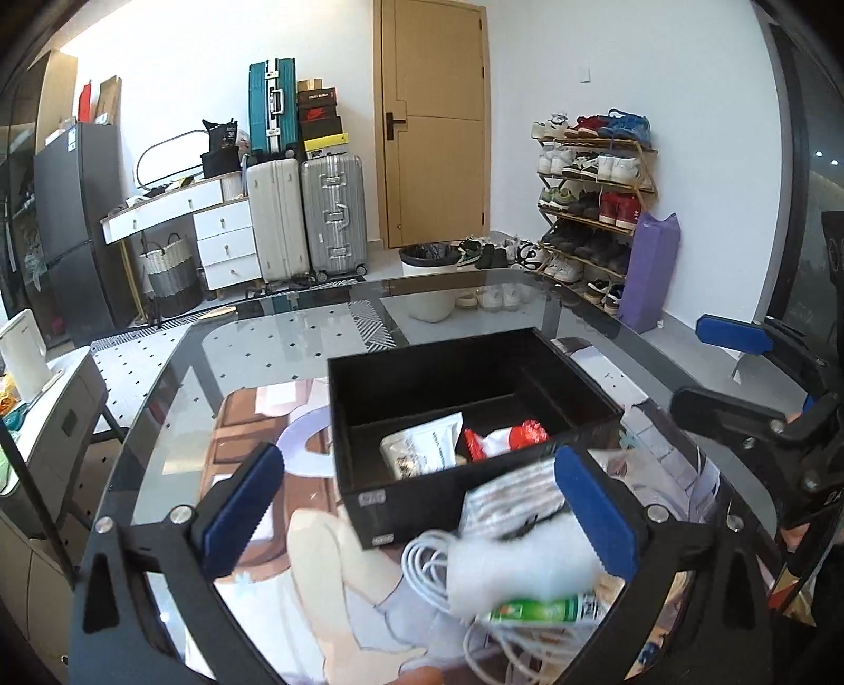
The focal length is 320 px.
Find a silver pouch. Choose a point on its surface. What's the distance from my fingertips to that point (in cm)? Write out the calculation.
Where the fingertips would meet: at (420, 434), depth ≈ 13.1 cm
Silver pouch: at (422, 448), depth ≈ 23.3 cm
Forward = object depth - fingertip depth = 23.3 - 13.1 = 10.2 cm
Right of the fingertips ≈ 0.2 cm
Down from the fingertips ≈ 3.8 cm
Distance = sqrt(forward^2 + right^2 + down^2) = sqrt(10.2^2 + 0.2^2 + 3.8^2) = 10.9 cm
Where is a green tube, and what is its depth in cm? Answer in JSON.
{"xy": [544, 614], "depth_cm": 9.9}
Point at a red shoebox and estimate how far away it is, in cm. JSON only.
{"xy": [318, 114], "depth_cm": 145.5}
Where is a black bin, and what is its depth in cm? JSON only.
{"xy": [370, 498], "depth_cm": 14.6}
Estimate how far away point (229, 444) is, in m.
0.249
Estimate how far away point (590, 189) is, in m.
1.439
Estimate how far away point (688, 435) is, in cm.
23.7
